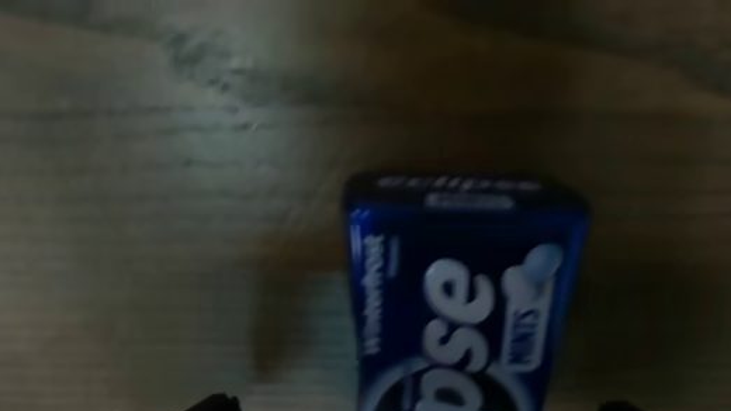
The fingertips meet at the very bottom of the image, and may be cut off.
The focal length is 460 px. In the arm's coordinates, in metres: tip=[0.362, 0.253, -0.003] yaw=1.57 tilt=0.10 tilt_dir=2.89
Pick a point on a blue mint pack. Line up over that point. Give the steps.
Blue mint pack: pixel (461, 352)
Where the gripper would land: (424, 399)
Offset right in the image: about 0.005 m
Offset up in the image: about 0.024 m
Image right, in the arm's axes = (cos(yaw), sin(yaw)) = (cos(1.57), sin(1.57)) = (0.001, 1.000)
Image up, in the arm's axes = (-sin(yaw), cos(yaw)) = (-1.000, 0.001)
Move = offset right * image right + offset up * image up = 0.005 * (0.001, 1.000) + 0.024 * (-1.000, 0.001) = (-0.024, 0.005) m
Goal = tip + move = (0.362, 0.253) + (-0.024, 0.005) = (0.338, 0.258) m
Distance to move = sqrt((-0.024)^2 + 0.005^2) = 0.025 m
Lined up before the move (within 0.02 m)? 0.025 >= 0.02, so no
